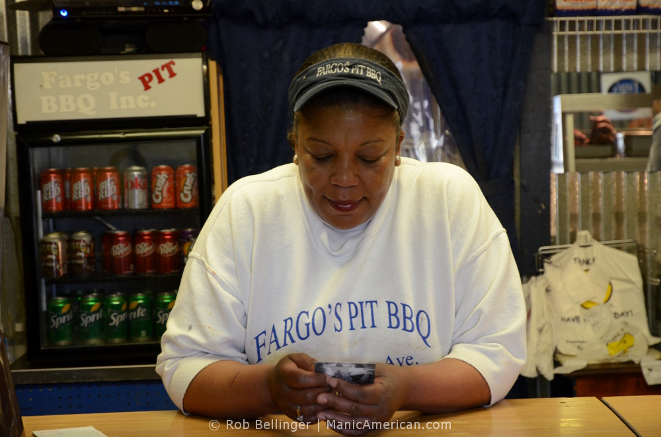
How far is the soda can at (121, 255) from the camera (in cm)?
293.0
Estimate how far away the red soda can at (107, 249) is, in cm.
295.5
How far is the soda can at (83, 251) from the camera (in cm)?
290.0
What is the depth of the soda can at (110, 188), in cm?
288.7
